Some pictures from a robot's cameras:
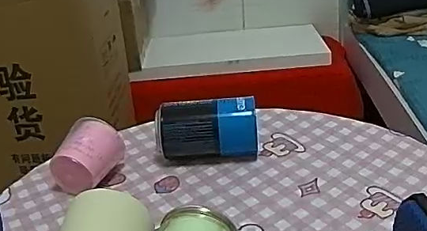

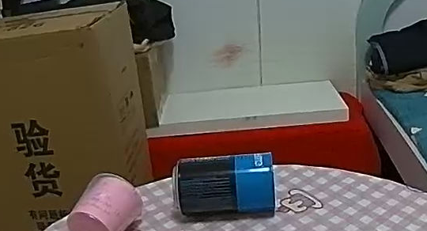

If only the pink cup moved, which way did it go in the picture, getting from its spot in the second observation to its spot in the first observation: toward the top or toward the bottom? toward the top
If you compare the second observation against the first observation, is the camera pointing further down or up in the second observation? up
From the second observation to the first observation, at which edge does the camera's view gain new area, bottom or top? bottom
